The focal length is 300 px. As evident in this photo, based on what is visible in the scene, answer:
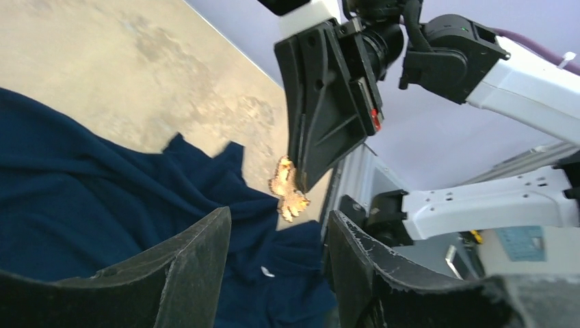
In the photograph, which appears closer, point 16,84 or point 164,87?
point 16,84

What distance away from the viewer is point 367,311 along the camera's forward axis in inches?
2.82

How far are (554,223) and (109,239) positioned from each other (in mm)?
504

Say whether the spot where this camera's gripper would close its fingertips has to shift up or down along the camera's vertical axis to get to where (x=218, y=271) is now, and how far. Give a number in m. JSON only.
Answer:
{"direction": "down", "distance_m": 0.020}

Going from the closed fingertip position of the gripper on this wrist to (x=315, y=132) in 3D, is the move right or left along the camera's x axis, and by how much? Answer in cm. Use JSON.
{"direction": "right", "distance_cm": 2.4}

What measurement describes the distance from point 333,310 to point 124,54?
19.86 inches

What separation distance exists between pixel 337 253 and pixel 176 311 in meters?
0.061

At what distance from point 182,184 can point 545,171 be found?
44.8cm

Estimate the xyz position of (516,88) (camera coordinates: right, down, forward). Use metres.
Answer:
(0.211, -0.072, 0.276)

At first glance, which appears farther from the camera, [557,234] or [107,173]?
[557,234]

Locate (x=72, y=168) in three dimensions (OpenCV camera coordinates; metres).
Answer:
(-0.240, 0.004, 0.317)

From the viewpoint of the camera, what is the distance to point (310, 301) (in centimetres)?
44.2

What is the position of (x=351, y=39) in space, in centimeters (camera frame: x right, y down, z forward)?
(4.6, -10.0, 23.4)

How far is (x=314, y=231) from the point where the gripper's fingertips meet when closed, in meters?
0.357

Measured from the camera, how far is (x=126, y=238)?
0.317 metres

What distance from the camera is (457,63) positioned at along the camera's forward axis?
0.265 m

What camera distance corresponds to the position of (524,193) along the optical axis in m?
0.358

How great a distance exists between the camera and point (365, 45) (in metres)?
0.266

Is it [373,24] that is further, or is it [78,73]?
[78,73]

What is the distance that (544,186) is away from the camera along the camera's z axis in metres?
0.350

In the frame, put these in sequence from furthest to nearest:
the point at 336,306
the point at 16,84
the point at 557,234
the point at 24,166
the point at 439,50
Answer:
the point at 557,234, the point at 336,306, the point at 16,84, the point at 24,166, the point at 439,50

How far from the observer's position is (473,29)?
277 mm

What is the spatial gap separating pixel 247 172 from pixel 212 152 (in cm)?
6.6

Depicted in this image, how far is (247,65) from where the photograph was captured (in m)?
0.610

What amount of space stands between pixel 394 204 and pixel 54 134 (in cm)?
45.8

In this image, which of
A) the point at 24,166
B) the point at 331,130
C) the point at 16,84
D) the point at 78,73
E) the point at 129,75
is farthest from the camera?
the point at 129,75

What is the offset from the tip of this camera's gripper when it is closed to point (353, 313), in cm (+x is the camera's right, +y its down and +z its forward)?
(2.5, 2.0, -6.0)
